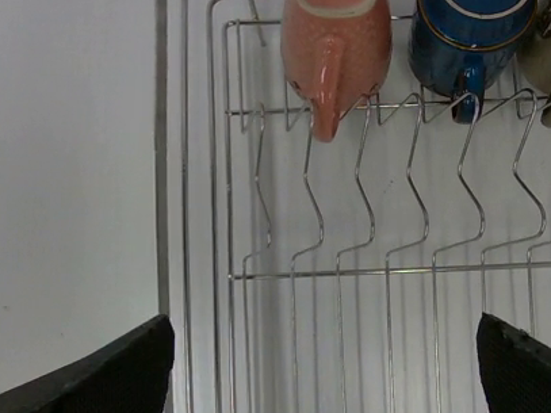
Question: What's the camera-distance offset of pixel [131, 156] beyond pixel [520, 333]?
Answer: 10.7 inches.

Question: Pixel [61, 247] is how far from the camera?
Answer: 15.2 inches.

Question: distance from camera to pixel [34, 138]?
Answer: 15.8 inches.

